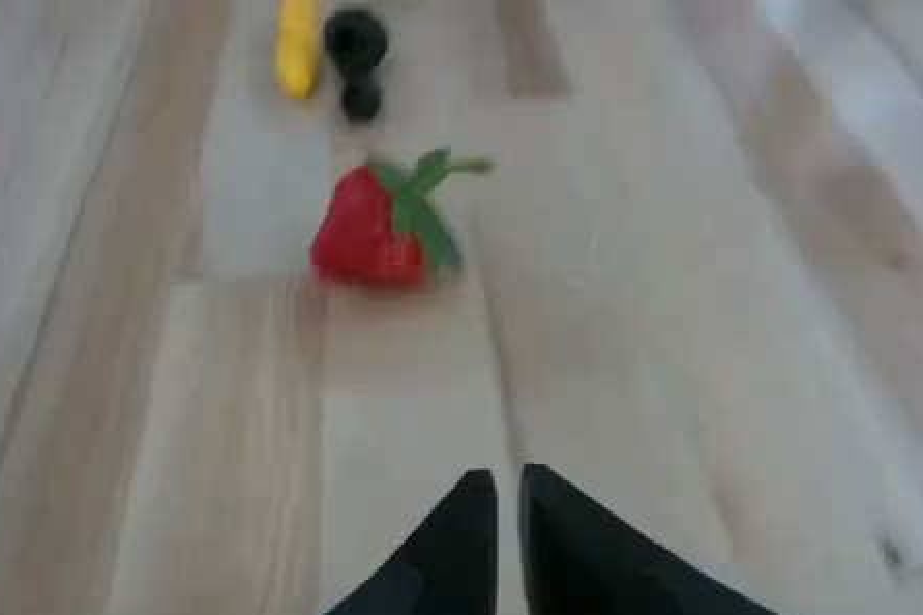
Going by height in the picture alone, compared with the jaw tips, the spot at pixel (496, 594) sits lower.
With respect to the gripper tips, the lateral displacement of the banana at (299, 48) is 6.4 centimetres left.
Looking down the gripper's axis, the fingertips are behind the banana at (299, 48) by 18.0 centimetres.
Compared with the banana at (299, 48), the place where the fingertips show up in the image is lower.
